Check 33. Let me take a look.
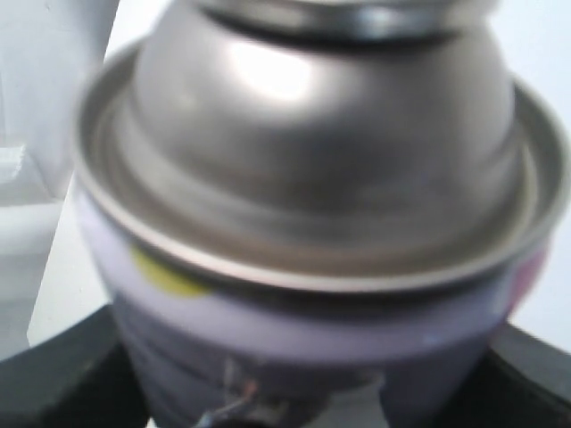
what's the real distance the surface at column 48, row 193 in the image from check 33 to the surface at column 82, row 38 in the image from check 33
26.1 centimeters

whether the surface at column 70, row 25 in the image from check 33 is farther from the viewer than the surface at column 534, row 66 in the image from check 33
yes

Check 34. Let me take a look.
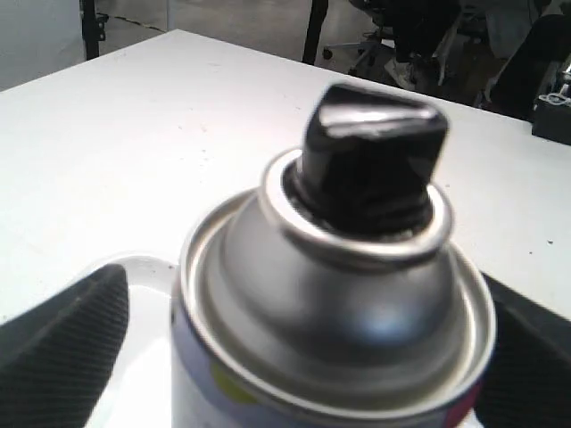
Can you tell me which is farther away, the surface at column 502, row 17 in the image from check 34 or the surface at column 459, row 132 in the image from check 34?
the surface at column 502, row 17 in the image from check 34

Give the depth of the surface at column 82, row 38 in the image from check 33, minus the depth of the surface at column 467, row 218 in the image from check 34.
22.1 centimeters

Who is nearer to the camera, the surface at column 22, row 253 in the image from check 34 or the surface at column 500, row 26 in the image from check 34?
the surface at column 22, row 253 in the image from check 34

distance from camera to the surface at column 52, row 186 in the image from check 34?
29.7 centimeters

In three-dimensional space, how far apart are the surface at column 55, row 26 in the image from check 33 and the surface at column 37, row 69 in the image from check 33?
6.4 centimeters

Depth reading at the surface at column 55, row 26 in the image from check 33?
54.5 centimeters

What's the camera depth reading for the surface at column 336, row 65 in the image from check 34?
295.4 centimeters

